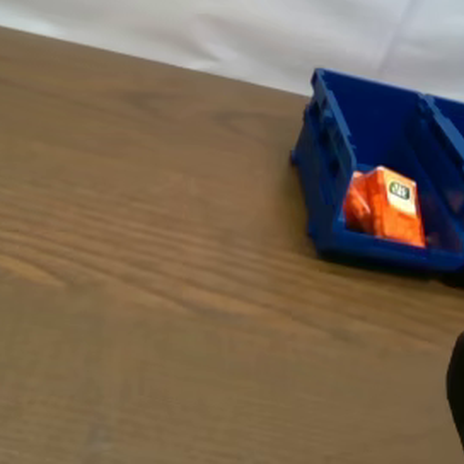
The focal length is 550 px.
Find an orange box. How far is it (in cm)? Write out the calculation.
Pixel: (381, 208)
Endpoints: (380, 237), (397, 174)
Apparent span = √((397 - 380)² + (237 - 174)²) = 65 px
Real span ≈ 4.8 cm
Depth = focal length × real span / apparent span = 550 × 4.8 / 65 = 40.6 cm
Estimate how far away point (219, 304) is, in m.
0.34
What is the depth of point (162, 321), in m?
0.32
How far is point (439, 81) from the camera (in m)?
0.59
